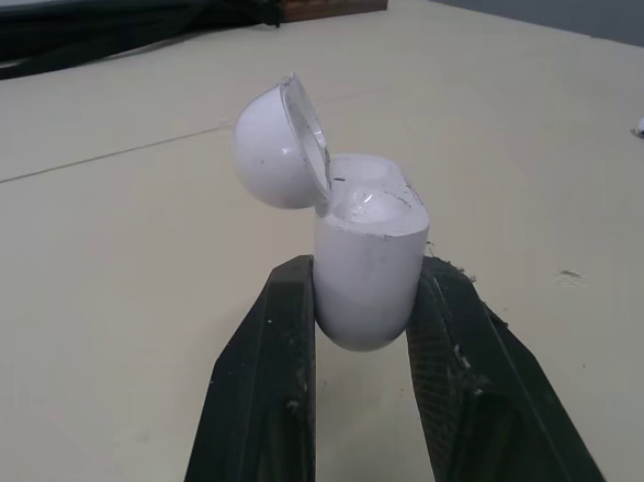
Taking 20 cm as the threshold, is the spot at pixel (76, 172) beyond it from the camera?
Yes
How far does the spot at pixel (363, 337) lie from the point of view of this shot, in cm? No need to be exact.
~8 cm
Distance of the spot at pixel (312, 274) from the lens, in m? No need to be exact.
~0.08 m
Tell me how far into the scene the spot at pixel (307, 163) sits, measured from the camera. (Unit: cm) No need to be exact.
~7 cm
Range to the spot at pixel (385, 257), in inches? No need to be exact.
~3 in
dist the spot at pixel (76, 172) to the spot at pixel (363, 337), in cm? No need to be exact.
~24 cm
